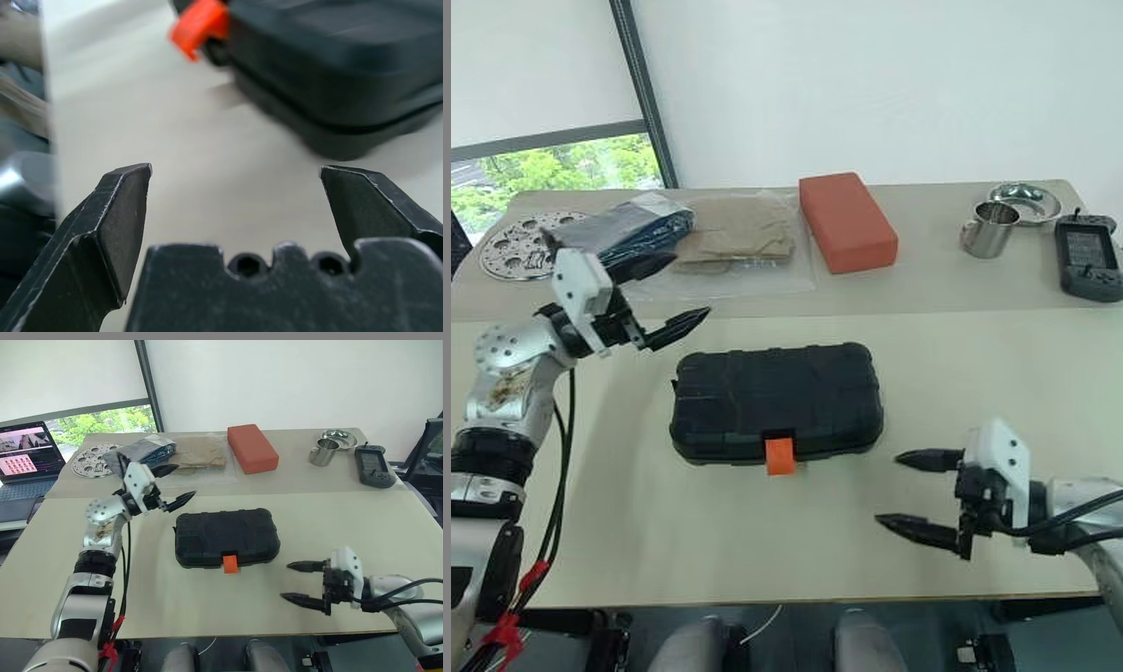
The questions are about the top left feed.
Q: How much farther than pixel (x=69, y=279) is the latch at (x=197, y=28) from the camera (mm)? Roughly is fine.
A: It's 116 mm deeper.
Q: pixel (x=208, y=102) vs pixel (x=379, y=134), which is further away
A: Probably pixel (x=208, y=102).
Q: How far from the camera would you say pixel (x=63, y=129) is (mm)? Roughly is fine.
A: Pixel (x=63, y=129) sits about 216 mm away.
